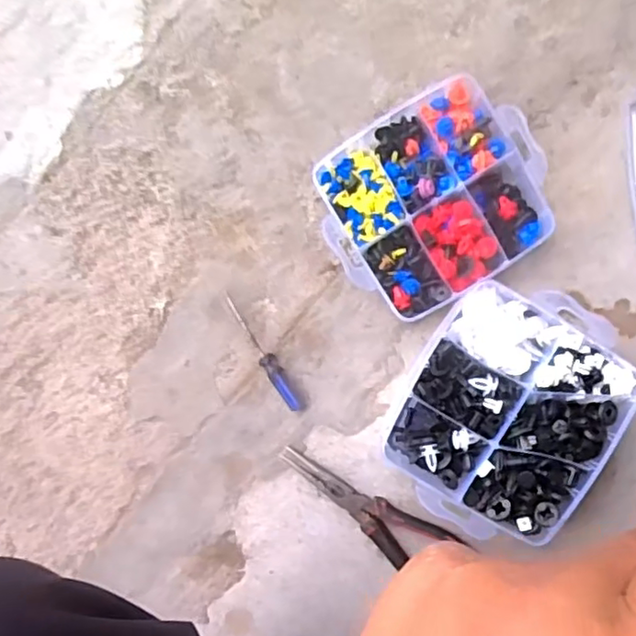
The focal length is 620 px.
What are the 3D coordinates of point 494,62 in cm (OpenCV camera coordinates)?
(15.4, -21.0, 56.3)

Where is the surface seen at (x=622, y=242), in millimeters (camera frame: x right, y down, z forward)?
(269, -63, 538)

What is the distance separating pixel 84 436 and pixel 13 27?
349mm

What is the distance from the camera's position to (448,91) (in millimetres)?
547

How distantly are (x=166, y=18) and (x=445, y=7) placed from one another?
0.232m

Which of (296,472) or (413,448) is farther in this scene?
(296,472)

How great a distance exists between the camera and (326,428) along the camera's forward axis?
1.851 feet

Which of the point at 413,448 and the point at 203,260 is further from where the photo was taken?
the point at 203,260

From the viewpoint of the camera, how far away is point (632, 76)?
548mm

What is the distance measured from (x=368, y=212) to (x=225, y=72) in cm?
16.7

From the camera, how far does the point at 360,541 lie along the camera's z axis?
0.545 meters

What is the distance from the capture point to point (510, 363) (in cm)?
45.3

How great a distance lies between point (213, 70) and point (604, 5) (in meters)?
0.329

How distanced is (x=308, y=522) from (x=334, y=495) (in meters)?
0.040

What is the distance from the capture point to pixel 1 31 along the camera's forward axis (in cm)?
62.1

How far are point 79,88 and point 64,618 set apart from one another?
470 mm

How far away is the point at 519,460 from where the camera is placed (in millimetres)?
441

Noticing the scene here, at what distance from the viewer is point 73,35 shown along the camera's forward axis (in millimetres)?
610

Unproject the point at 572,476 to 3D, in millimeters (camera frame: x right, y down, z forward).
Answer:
(192, 120, 435)

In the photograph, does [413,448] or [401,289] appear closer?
[413,448]

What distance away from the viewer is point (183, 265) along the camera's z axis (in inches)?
22.85
